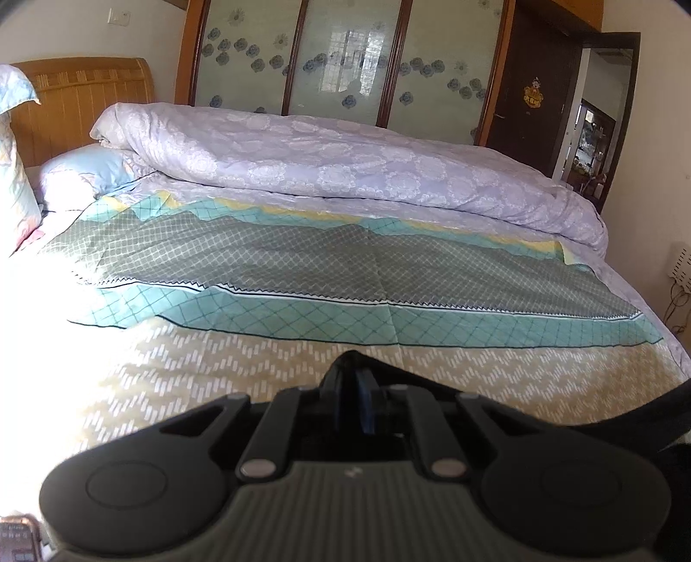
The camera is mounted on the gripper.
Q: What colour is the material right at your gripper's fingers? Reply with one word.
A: Black
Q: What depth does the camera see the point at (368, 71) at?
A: about 1.802 m
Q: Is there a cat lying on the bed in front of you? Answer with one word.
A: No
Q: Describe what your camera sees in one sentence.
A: A bedroom with a bed covered by a patterned sheet, a bunched-up lilac duvet across it, a wardrobe with floral panels behind, and a dark gripper in the foreground.
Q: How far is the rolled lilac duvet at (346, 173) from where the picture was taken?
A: about 0.919 m
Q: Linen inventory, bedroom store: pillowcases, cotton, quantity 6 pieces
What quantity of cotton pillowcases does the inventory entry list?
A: The entry lists 6 pieces.
